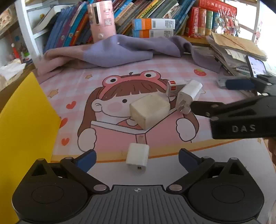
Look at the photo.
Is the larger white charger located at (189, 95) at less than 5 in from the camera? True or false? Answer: false
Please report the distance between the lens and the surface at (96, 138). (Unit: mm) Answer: about 195 mm
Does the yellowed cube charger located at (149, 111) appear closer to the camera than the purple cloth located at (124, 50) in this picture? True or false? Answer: true
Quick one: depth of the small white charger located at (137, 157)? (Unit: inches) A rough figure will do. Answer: about 6 in
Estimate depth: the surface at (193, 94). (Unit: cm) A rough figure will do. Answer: about 19 cm
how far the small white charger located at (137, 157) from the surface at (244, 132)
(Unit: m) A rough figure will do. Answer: about 0.12 m
